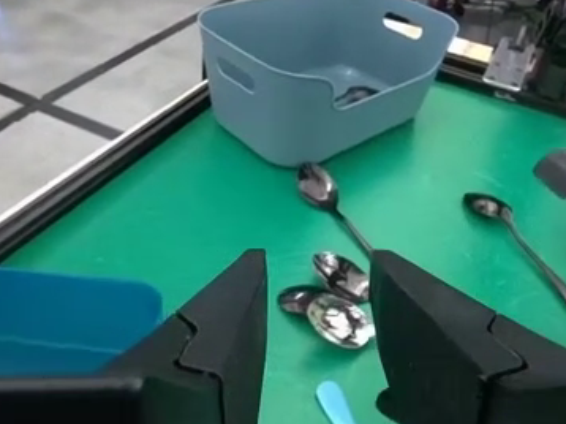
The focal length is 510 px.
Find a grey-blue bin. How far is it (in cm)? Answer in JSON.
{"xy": [301, 43], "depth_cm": 65.2}
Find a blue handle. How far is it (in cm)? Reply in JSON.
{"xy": [332, 401], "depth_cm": 33.7}
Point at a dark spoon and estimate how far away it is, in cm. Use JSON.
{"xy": [482, 204], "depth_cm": 50.2}
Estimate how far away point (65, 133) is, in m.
1.927
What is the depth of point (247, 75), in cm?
49.8
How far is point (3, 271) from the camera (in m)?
0.314
